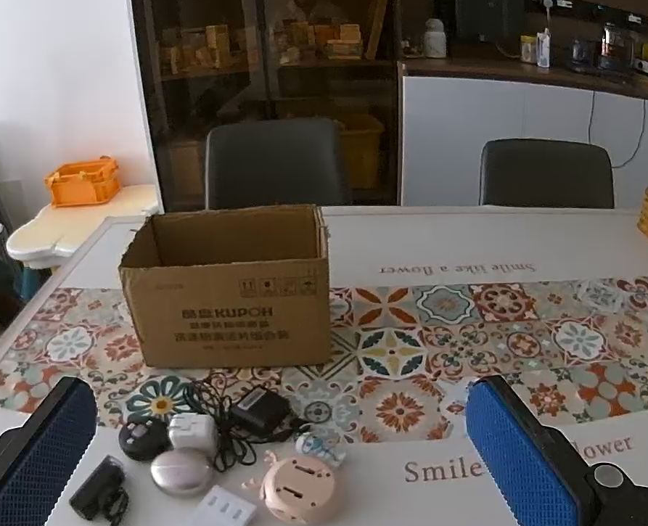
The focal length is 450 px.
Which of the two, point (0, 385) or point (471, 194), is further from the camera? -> In this photo, of point (0, 385) and point (471, 194), the more distant one is point (471, 194).
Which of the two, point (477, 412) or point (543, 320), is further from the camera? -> In this photo, of point (477, 412) and point (543, 320), the more distant one is point (543, 320).
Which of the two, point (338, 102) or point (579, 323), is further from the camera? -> In this photo, of point (338, 102) and point (579, 323), the more distant one is point (338, 102).
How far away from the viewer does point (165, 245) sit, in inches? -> The photo places point (165, 245) at a depth of 22.9 inches.
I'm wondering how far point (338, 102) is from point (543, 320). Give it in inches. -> Straight-line distance, point (543, 320) to point (338, 102): 44.9 inches.
